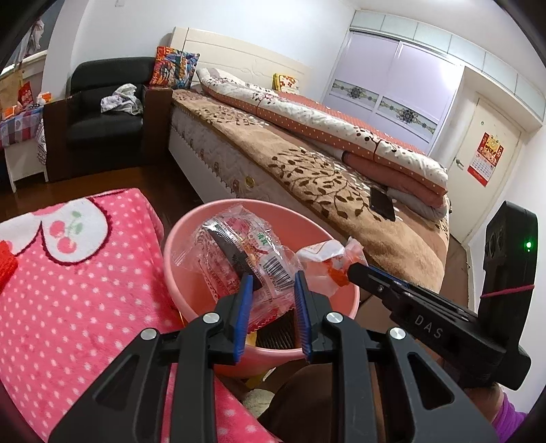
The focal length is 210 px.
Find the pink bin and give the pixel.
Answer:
(184, 234)

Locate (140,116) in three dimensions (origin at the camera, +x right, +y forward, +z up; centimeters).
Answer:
(-84.7, 100.4, 68.9)

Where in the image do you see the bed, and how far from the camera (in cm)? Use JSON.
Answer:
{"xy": [307, 170], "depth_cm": 53.5}

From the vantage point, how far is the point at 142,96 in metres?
1.015

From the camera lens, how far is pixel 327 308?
8.6 cm

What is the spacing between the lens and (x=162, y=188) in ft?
3.622

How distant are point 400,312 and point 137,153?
1488mm

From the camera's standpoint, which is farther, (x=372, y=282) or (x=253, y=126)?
(x=253, y=126)

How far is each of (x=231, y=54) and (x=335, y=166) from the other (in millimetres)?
1812

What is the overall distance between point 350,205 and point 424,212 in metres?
0.297

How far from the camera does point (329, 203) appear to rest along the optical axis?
17.85 inches

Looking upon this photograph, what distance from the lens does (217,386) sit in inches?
5.08

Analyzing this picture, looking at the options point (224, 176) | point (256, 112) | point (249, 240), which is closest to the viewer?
point (249, 240)

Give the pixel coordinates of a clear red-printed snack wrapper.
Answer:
[238, 252]

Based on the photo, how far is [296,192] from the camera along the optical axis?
1.636 ft

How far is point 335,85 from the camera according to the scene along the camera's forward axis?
254.9cm

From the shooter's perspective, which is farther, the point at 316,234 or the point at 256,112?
the point at 256,112

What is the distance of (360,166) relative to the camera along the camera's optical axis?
0.636 metres

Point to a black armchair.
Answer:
[102,115]

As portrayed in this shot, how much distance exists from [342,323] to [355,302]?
0.504 feet

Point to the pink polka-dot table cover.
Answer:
[68, 290]

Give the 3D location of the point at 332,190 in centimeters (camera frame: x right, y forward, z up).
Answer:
(14.0, 48.3, 8.2)
